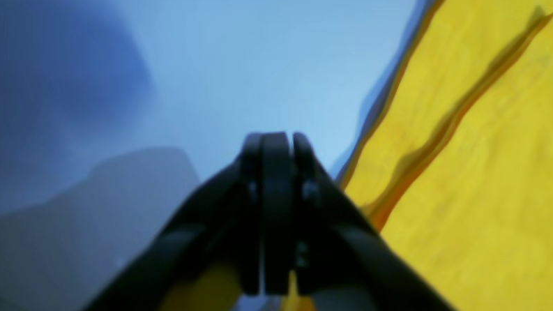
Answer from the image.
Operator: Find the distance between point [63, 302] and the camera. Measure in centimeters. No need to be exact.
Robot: 15
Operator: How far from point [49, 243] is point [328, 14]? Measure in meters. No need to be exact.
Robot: 0.16
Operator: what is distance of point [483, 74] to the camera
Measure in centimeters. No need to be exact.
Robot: 19
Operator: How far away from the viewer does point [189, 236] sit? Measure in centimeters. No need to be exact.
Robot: 8
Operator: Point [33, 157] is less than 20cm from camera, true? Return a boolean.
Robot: true
